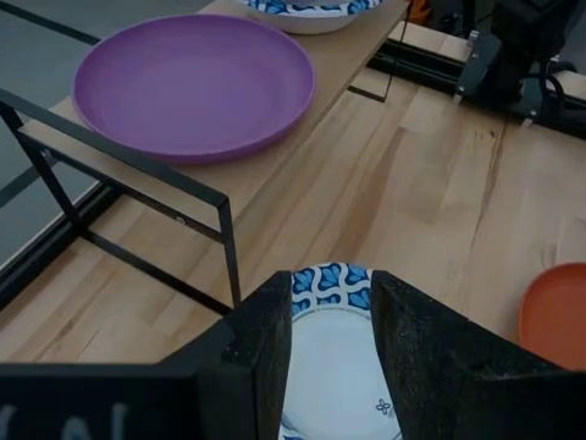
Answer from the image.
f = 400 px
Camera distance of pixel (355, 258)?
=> About 433 mm.
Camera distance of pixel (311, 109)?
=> About 347 mm.
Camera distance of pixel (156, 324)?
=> About 375 mm.
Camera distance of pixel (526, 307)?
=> About 394 mm.
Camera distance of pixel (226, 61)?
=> About 371 mm.
